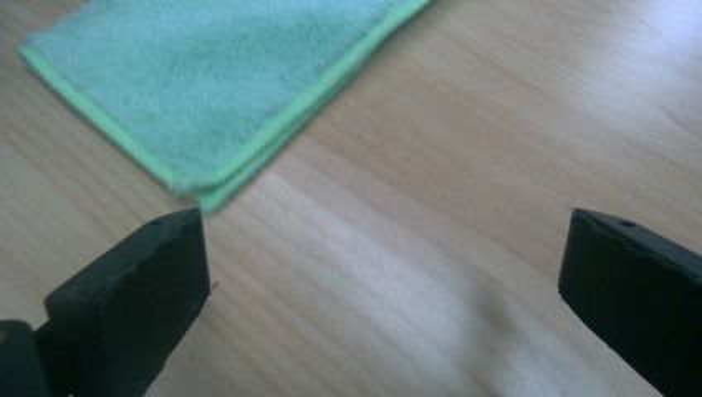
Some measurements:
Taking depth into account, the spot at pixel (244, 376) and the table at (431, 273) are 7 centimeters apart.
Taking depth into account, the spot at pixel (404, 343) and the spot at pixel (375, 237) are 4 centimeters apart.
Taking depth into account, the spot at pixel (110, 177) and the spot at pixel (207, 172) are 4 centimeters apart.
